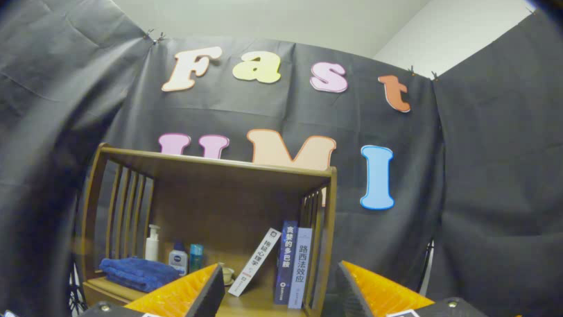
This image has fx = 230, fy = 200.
Judging by eye, the folded blue towel at (x=137, y=272) is 40 centimeters from the camera.
Going straight from the pump bottle at (x=152, y=243) to the folded blue towel at (x=137, y=272) covers 21 centimeters.
The camera is separated from the pump bottle at (x=152, y=243) by 60 centimeters.
